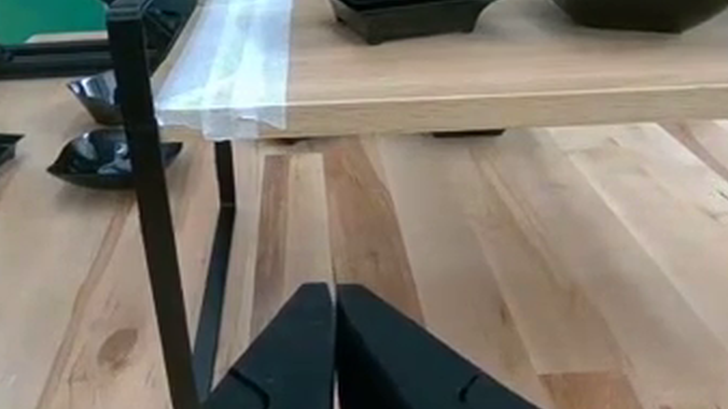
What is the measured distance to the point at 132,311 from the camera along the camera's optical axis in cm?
36.6

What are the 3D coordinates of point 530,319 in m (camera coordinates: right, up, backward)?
(0.082, -0.058, -0.368)

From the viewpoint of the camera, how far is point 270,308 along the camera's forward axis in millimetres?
371

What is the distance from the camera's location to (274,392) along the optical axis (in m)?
0.07

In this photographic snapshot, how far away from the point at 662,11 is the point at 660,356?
16.5 centimetres

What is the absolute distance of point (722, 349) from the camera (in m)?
0.35

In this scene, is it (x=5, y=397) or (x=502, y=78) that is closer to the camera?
(x=502, y=78)

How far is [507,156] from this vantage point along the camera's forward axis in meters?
0.53

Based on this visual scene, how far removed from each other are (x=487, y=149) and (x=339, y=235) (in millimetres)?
165

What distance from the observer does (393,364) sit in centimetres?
7.8

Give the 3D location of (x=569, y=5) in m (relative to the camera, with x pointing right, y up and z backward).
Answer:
(0.076, 0.075, -0.275)

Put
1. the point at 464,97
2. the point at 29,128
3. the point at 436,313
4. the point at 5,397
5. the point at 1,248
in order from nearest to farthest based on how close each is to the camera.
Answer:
the point at 464,97 → the point at 5,397 → the point at 436,313 → the point at 1,248 → the point at 29,128

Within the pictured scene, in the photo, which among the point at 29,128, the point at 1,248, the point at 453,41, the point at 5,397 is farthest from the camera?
the point at 29,128

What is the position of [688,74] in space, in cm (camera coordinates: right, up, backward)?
(10.3, 4.2, -24.1)

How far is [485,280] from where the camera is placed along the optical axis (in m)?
0.40

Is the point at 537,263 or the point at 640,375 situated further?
the point at 537,263

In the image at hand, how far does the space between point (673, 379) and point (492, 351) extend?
0.08m

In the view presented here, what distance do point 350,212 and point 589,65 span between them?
23.5 centimetres

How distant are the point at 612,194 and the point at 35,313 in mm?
365

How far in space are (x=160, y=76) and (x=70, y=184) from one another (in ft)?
0.96

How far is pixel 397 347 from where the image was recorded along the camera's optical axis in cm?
8.2

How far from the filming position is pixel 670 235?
0.44m
